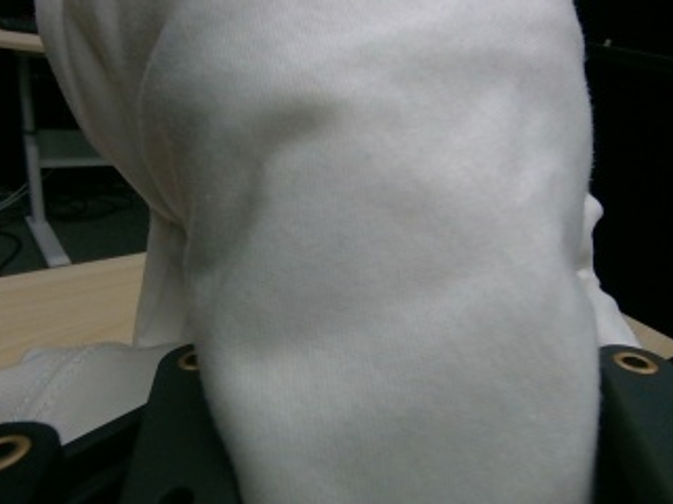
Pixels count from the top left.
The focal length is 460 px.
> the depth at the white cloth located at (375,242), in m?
Around 0.059 metres.
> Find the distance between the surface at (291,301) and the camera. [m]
Around 0.061 metres.
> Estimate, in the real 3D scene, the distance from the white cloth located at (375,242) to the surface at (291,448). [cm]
Around 2.8 centimetres.
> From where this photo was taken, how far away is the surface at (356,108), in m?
Around 0.061 metres.
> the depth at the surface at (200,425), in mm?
Around 68 millimetres.
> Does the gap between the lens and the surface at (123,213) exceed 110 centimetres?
Yes.
